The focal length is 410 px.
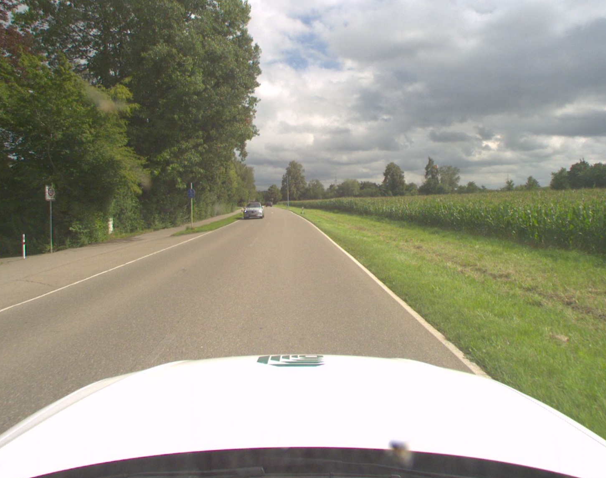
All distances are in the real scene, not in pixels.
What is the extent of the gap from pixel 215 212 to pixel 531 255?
164ft

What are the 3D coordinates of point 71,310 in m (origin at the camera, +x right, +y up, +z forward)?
(-3.52, -1.06, 6.08)

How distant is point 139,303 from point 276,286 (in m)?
2.38

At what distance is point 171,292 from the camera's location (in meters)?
7.03

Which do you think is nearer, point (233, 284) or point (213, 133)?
point (233, 284)

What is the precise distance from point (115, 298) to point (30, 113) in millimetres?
13508

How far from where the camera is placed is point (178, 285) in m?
7.74

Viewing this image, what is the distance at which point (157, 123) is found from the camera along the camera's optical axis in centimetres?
2612

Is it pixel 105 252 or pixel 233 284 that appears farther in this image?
pixel 105 252

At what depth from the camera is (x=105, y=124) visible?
60.8 feet

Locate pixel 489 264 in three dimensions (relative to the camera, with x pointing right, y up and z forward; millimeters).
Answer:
(4619, -590, 10461)

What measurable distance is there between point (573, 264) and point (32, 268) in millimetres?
14484

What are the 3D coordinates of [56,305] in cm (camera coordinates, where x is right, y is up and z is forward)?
(-398, -105, 644)

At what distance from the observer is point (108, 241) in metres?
21.8

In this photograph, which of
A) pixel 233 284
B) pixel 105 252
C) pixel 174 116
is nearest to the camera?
pixel 233 284

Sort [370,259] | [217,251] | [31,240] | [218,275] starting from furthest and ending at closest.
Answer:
[31,240] → [217,251] → [370,259] → [218,275]

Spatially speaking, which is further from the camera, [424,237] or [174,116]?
[174,116]

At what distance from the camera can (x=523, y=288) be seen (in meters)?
8.14

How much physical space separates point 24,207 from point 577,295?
21.0m

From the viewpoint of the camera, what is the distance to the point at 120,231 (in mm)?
24528

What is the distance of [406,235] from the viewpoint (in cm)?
2005

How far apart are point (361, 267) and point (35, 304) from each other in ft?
21.2

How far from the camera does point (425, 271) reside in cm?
901
